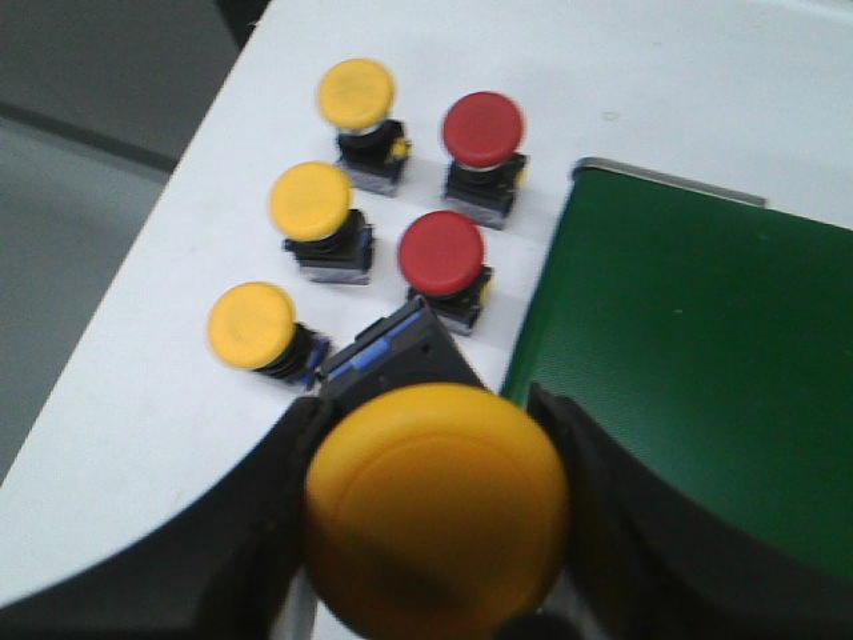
Can you estimate how wide the yellow button at (253, 319) actually is?
A: 19mm B: 139mm C: 37mm D: 71mm
Answer: C
